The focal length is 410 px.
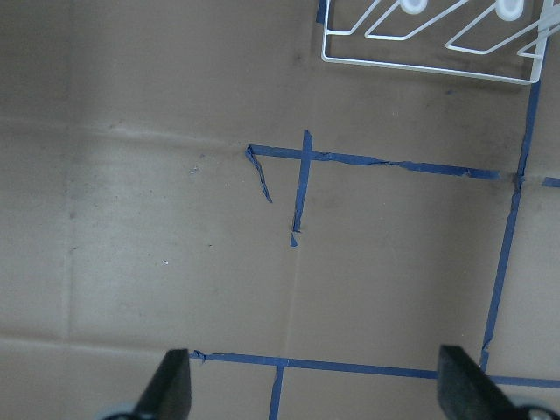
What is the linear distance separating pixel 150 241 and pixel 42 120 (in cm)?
16.9

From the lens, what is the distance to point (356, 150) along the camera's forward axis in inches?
17.35

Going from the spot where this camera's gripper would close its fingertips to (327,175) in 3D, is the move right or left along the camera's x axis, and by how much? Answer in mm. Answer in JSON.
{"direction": "right", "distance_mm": 38}

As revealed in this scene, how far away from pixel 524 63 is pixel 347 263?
0.286 metres

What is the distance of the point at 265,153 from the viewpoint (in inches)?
17.26

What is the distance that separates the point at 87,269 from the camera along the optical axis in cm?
45.2

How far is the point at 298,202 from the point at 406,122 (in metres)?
0.144

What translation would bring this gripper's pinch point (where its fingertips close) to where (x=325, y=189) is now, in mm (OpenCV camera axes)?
(36, -80, 286)

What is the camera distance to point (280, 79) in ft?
1.401

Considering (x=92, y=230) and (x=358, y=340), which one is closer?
(x=92, y=230)

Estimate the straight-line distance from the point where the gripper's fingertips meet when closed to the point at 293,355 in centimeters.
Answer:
33.4

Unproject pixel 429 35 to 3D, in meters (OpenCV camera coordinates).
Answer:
(0.154, -0.182, 0.424)

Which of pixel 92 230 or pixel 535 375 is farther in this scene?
pixel 535 375

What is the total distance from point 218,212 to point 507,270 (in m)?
0.337

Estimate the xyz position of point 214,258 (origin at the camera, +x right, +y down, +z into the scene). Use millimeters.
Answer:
(-75, 54, 454)

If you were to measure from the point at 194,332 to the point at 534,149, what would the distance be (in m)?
0.431

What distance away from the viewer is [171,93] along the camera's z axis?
42.6cm

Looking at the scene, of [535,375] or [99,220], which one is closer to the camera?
[99,220]

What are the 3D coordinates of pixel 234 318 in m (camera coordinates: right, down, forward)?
(-0.055, 0.125, 0.466)

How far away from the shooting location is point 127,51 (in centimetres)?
41.8

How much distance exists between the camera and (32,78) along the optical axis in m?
0.419

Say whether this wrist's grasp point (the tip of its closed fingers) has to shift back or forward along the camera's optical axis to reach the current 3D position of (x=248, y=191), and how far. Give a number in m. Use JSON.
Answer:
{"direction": "forward", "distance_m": 0.284}

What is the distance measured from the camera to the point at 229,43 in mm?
420

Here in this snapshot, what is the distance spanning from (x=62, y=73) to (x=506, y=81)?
0.467 meters

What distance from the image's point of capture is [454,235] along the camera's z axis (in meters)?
0.458
